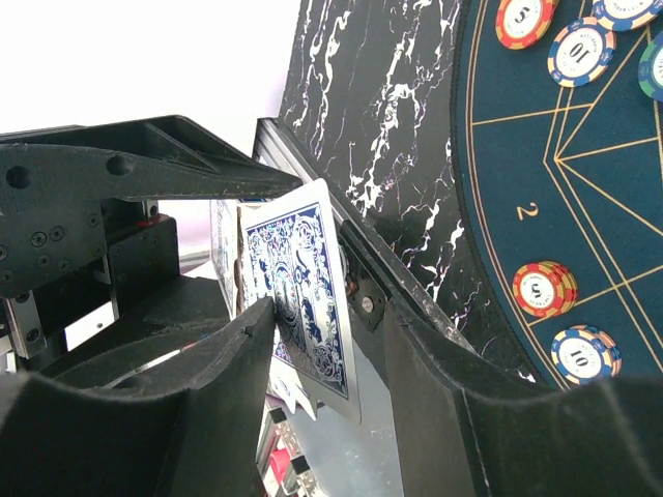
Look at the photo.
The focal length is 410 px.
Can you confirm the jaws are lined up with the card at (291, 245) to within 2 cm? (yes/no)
no

